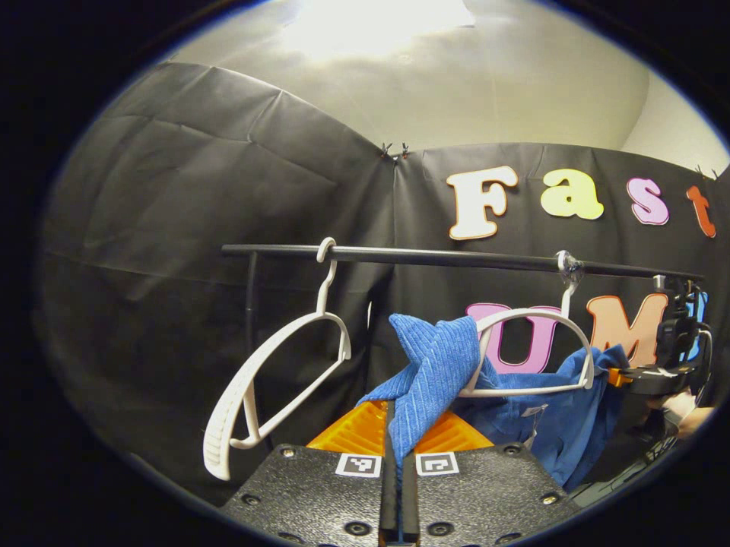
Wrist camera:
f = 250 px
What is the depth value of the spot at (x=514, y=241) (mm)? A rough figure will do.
I'd estimate 667 mm.
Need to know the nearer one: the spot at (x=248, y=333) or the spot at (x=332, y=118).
The spot at (x=248, y=333) is in front.
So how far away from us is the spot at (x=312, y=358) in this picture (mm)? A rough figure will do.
It's about 736 mm away.
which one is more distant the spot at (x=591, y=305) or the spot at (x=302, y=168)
The spot at (x=302, y=168) is more distant.
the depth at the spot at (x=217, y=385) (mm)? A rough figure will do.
Estimated at 456 mm.
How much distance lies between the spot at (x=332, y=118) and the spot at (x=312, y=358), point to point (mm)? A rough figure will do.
roughly 1028 mm
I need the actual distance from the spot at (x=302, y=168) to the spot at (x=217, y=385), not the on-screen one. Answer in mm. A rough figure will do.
Roughly 745 mm in a straight line.
